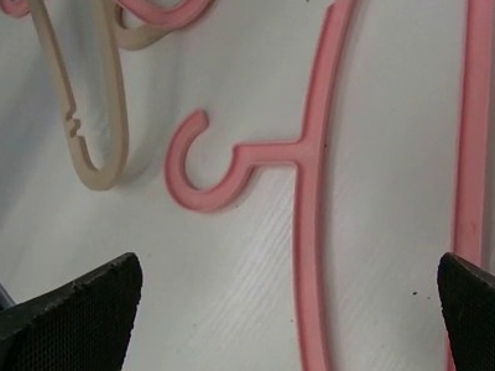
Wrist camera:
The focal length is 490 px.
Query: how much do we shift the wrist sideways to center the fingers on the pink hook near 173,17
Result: left by 0.094 metres
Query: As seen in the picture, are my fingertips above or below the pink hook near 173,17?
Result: below
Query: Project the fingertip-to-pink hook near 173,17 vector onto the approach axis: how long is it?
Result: 0.273 metres
